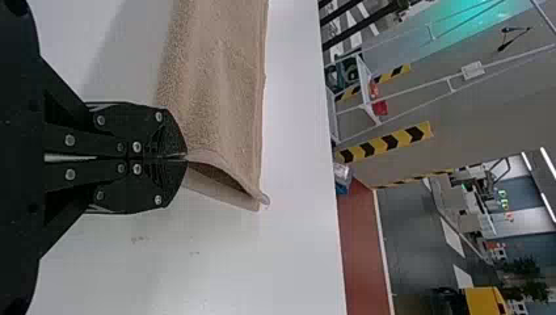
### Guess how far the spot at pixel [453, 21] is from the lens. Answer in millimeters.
2246 mm or so.

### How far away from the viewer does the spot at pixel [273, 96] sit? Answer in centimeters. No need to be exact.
44 cm from the camera.

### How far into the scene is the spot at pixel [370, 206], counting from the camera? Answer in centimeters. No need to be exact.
303 cm, roughly.

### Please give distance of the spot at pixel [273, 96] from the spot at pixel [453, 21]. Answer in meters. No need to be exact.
roughly 2.47 m

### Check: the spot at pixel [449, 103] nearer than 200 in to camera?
Yes

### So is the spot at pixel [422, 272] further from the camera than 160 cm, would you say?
Yes

